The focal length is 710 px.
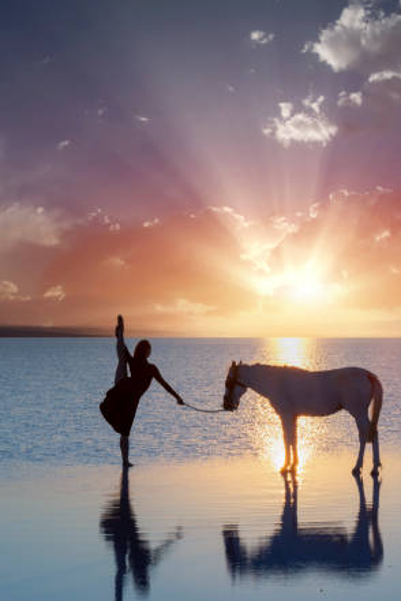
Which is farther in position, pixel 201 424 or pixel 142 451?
pixel 201 424

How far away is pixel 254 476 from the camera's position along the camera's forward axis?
13.3m

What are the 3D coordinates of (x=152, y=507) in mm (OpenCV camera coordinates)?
(-714, 3047, 10512)

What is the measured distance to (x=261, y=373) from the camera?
1425 cm

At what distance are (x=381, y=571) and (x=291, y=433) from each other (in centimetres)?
656

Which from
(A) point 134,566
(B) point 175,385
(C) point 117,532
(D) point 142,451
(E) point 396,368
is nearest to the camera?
(A) point 134,566

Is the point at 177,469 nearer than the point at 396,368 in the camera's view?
Yes

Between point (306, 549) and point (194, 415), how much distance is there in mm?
17476

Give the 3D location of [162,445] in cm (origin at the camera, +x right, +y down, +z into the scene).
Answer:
(-94, 365, 1787)

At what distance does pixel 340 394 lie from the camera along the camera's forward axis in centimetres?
1391

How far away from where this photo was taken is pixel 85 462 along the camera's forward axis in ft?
50.4

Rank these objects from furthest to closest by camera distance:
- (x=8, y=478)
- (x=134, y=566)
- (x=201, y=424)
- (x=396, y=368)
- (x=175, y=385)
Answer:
(x=396, y=368)
(x=175, y=385)
(x=201, y=424)
(x=8, y=478)
(x=134, y=566)

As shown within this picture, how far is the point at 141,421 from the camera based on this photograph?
78.7 feet

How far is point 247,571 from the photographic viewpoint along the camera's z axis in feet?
23.9

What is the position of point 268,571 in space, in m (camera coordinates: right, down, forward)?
(0.69, 2.76, 7.29)

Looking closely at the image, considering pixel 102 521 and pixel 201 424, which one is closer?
pixel 102 521

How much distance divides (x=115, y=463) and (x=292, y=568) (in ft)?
27.2

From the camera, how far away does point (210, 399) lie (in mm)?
33898

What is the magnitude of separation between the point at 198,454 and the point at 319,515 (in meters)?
6.66

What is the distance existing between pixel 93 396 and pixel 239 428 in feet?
52.5

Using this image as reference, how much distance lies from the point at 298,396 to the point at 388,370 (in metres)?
59.7

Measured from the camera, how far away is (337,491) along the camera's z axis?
1182cm

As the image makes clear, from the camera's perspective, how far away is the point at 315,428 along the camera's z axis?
22.4 meters
